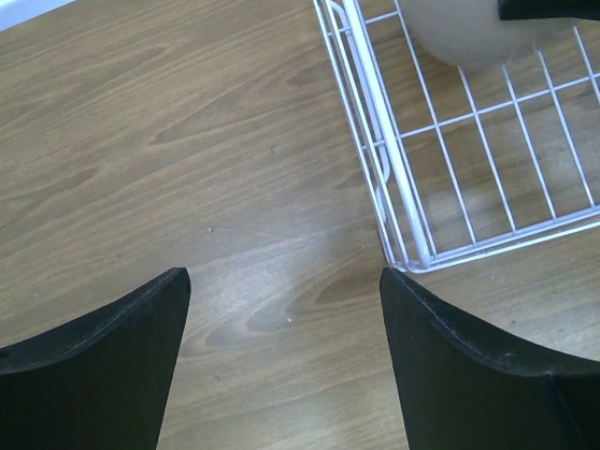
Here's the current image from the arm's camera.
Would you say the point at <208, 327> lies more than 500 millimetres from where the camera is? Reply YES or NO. NO
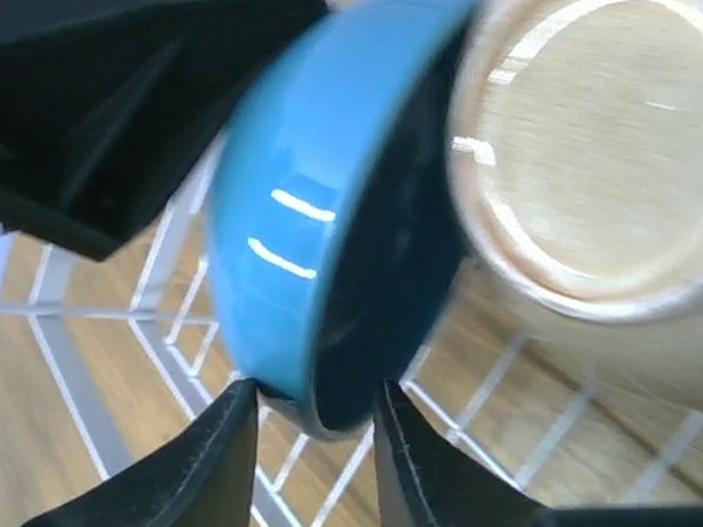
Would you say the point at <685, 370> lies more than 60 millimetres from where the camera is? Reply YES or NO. YES
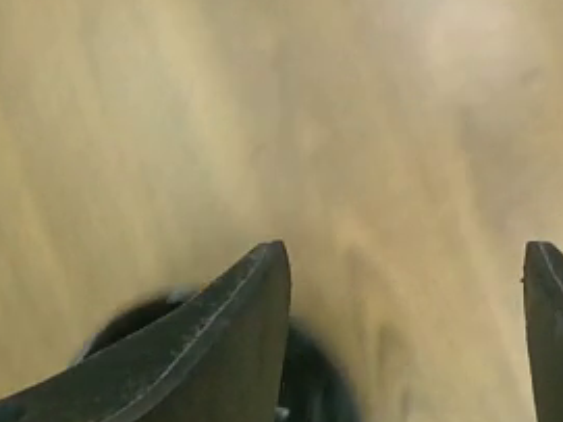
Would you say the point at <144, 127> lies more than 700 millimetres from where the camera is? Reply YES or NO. NO
